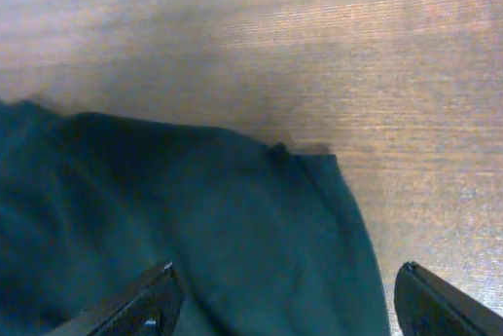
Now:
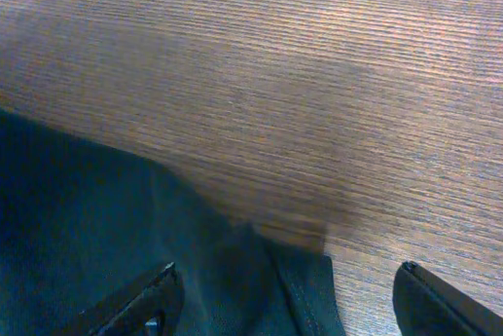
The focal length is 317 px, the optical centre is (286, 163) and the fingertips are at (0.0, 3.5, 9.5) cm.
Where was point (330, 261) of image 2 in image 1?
[335, 157]
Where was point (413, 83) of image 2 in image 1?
[368, 44]
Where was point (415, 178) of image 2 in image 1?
[380, 101]
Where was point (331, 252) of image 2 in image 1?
[335, 154]
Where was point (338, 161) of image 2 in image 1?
[330, 102]
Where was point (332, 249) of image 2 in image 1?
[336, 153]
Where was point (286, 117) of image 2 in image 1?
[293, 83]
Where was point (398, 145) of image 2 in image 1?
[365, 83]
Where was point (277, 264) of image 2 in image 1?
[303, 167]
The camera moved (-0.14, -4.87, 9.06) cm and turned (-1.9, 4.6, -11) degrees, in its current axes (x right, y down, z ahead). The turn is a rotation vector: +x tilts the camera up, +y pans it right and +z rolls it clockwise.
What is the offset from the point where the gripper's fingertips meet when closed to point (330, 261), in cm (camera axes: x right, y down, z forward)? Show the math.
In image 1: (335, 157)
Lens distortion: small
With the camera's turn undone = (335, 157) rotated by (1.9, -4.6, 11) degrees = (311, 154)
Disparity in y = 154 - 261 = -107 px
Pixels from centre = 154 - 163 = -9 px
Depth = (focal length × move down - pixels from centre × move ahead) / disparity = (317 × (-4.87) - (-9) × 9.06) / (-107) = (-1543.79 - (-81.54)) / (-107) = -1462.25 / (-107) = 13.7 cm
Right of the camera = (x - centre x) × depth / focal length = (330 - 286) × 13.7 / 317 = 1.9 cm
Down from the camera = (y - centre y) × depth / focal length = (261 - 163) × 13.7 / 317 = 4.2 cm
From the fingertips = (right, down, depth) - fingertips = (1.9, 4.2, 13.7) - (0.0, 3.5, 9.5) = (1.9, 0.7, 4.2) cm
Would the fingertips close on that exact spot? no
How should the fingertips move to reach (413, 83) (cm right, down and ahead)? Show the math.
In image 1: (368, 44)
Lens distortion: small
With the camera's turn undone = (368, 44) rotated by (1.9, -4.6, 11) degrees = (364, 50)
Disparity in x = 364 - 413 = -49 px
Pixels from centre = 364 - 286 = 78 px
Depth = (focal length × move right - pixels from centre × move ahead) / disparity = (317 × (-0.14) - 78 × 9.06) / (-49) = (-44.38 - 706.68) / (-49) = -751.06 / (-49) = 15.3 cm
Right of the camera = (x - centre x) × depth / focal length = (413 - 286) × 15.3 / 317 = 6.1 cm
Down from the camera = (y - centre y) × depth / focal length = (83 - 163) × 15.3 / 317 = -3.9 cm
From the fingertips = (right, down, depth) - fingertips = (6.1, -3.9, 15.3) - (0.0, 3.5, 9.5) = (6.1, -7.4, 5.8) cm
Would the fingertips close on that exact spot? no
